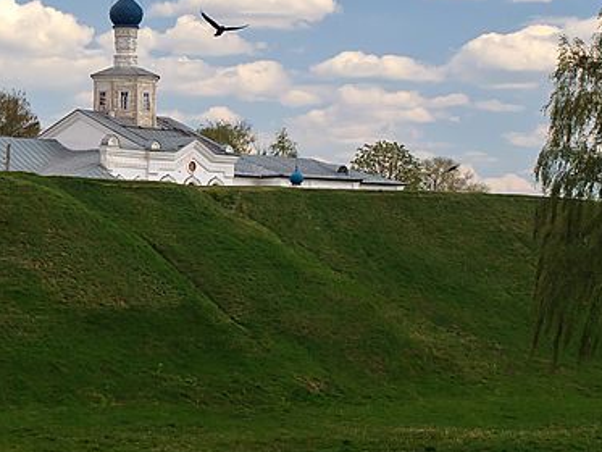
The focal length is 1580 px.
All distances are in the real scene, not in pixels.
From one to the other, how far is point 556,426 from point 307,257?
16144 millimetres

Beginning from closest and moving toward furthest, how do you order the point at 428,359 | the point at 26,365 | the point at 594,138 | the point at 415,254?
the point at 594,138 → the point at 26,365 → the point at 428,359 → the point at 415,254

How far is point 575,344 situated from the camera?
170ft

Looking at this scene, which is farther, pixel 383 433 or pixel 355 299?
pixel 355 299

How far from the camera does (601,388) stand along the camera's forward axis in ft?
158

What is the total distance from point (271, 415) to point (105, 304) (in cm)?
699

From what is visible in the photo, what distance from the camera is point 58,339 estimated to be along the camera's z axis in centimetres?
4205

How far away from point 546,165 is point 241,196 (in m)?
26.4

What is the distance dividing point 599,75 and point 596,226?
10.4 ft

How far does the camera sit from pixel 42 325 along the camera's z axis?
42580 mm

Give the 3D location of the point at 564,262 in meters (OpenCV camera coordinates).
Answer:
(5.53, 0.76, 33.53)

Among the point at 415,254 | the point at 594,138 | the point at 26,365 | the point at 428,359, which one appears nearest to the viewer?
the point at 594,138

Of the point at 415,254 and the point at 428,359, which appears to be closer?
the point at 428,359

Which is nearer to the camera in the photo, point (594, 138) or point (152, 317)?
point (594, 138)

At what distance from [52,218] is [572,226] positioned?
20476 millimetres

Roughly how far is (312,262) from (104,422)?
1801 centimetres

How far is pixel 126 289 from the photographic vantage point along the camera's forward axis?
151 ft

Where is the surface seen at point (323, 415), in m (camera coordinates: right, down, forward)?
(0.57, 4.81, 40.72)

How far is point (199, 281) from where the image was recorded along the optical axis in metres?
48.7

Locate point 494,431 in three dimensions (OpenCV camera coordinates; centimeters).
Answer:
(467, 495, 3872)

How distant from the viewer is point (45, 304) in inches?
1724

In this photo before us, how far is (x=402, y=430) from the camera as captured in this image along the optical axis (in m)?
38.1

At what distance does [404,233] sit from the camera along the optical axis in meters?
59.9
